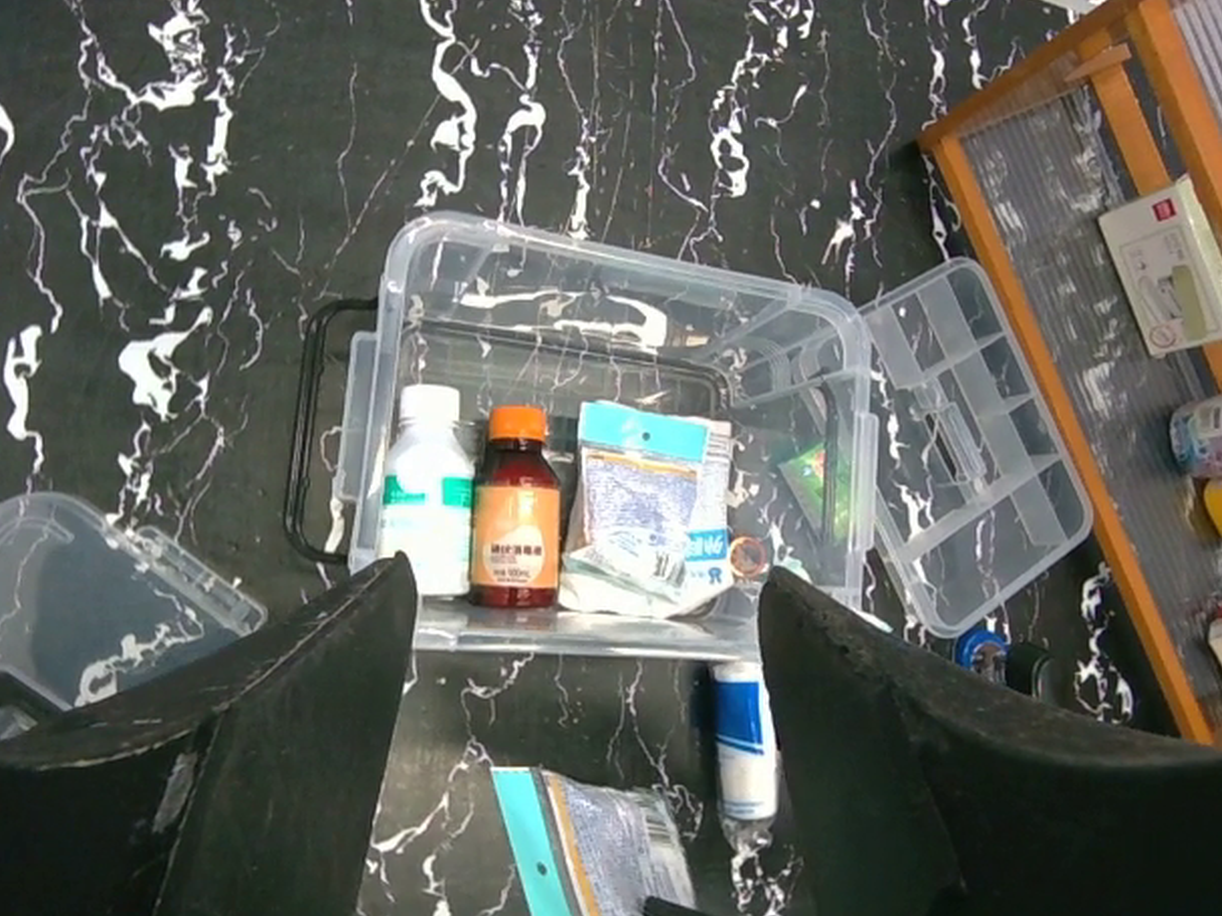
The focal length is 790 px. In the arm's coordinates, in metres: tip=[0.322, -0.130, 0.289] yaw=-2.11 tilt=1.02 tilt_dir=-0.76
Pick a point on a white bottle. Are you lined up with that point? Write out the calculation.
White bottle: pixel (429, 514)
Spot straight below the gripper: (411, 574)
Gap right in the picture ≈ 0.002 m
Gap up in the picture ≈ 0.028 m
Picture right, in the arm's axes = (cos(yaw), sin(yaw)) = (cos(-2.11), sin(-2.11)) = (-0.513, -0.858)
Picture up, in the arm's axes = (-sin(yaw), cos(yaw)) = (0.858, -0.513)
Move = gap right × picture right + gap up × picture up = 0.002 × (-0.513, -0.858) + 0.028 × (0.858, -0.513) = (0.023, -0.016) m
Goal = tip + move = (0.322, -0.130) + (0.023, -0.016) = (0.345, -0.146) m
Length of the move = √(0.023² + (-0.016)²) = 0.028 m
Lined up (within 0.02 m)? 0.028 ≥ 0.02, so no
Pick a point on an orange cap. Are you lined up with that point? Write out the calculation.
Orange cap: pixel (518, 423)
Spot straight below the gripper: (411, 574)
Gap right in the picture ≈ 0.046 m
Gap up in the picture ≈ 0.074 m
Picture right, in the arm's axes = (cos(yaw), sin(yaw)) = (cos(-2.11), sin(-2.11)) = (-0.513, -0.858)
Picture up, in the arm's axes = (-sin(yaw), cos(yaw)) = (0.858, -0.513)
Move = gap right × picture right + gap up × picture up = 0.046 × (-0.513, -0.858) + 0.074 × (0.858, -0.513) = (0.040, -0.077) m
Goal = tip + move = (0.322, -0.130) + (0.040, -0.077) = (0.362, -0.207) m
Length of the move = √(0.040² + (-0.077)²) = 0.087 m
Lined up (within 0.02 m)? 0.087 ≥ 0.02, so no
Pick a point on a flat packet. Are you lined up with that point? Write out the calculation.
Flat packet: pixel (647, 508)
Spot straight below the gripper: (411, 574)
Gap right in the picture ≈ 0.117 m
Gap up in the picture ≈ 0.035 m
Picture right, in the arm's axes = (cos(yaw), sin(yaw)) = (cos(-2.11), sin(-2.11)) = (-0.513, -0.858)
Picture up, in the arm's axes = (-sin(yaw), cos(yaw)) = (0.858, -0.513)
Move = gap right × picture right + gap up × picture up = 0.117 × (-0.513, -0.858) + 0.035 × (0.858, -0.513) = (-0.030, -0.118) m
Goal = tip + move = (0.322, -0.130) + (-0.030, -0.118) = (0.292, -0.248) m
Length of the move = √((-0.030)² + (-0.118)²) = 0.122 m
Lined up (within 0.02 m)? 0.122 ≥ 0.02, so no
